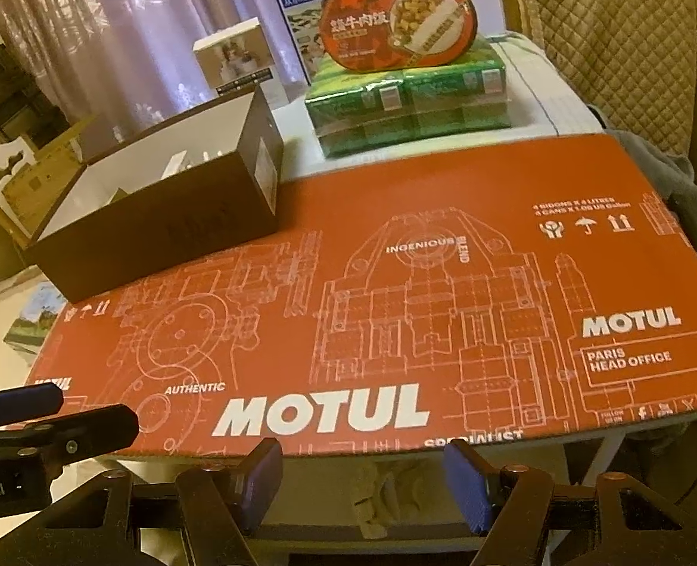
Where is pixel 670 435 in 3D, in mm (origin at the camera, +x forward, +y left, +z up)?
(529, -500, -220)

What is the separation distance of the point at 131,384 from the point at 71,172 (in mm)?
1161

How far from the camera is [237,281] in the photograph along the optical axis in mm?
485

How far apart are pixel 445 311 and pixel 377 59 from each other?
0.383 meters

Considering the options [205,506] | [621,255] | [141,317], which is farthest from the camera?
[141,317]

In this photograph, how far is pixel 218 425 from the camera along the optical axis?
0.352 m

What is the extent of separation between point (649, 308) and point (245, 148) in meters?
0.437

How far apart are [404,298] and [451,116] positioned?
29.9 centimetres

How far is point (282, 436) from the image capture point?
0.327 metres

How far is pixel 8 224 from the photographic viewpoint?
1301 mm

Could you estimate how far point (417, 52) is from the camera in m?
0.532

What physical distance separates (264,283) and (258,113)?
0.262 metres

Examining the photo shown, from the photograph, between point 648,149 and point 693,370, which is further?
point 648,149

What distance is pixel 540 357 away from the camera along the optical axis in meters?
0.310

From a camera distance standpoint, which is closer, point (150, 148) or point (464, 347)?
point (464, 347)

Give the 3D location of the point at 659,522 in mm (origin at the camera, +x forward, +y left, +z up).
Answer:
(60, -59, -43)

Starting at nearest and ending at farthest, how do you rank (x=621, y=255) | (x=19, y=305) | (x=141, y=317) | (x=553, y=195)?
1. (x=621, y=255)
2. (x=553, y=195)
3. (x=141, y=317)
4. (x=19, y=305)

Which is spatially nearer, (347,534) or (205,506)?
(205,506)

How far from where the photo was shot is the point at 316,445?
313mm

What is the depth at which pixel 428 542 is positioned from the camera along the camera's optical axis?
62.7cm

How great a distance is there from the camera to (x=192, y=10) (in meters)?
1.502

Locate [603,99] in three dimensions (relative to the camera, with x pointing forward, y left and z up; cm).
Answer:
(80.3, -54.4, 42.1)

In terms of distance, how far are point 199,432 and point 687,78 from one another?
44.52 inches
